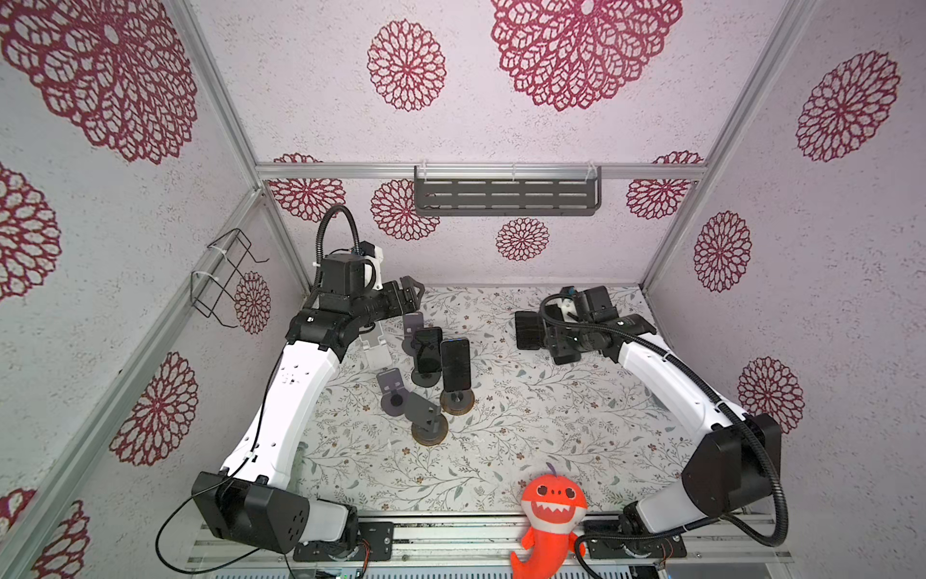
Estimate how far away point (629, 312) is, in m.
1.17
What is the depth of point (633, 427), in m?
0.92
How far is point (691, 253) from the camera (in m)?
1.06
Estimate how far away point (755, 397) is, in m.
0.83
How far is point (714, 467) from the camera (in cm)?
43.8
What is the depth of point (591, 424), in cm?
92.6
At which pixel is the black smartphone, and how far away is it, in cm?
(527, 335), 110.2 cm
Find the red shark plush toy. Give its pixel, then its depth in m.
(551, 501), 0.732 m
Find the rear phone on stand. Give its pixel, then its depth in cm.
(428, 342), 106.9 cm
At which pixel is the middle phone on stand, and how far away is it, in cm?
(457, 352), 86.8 cm
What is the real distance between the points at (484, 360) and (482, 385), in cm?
8.5
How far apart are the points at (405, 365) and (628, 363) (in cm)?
63.7
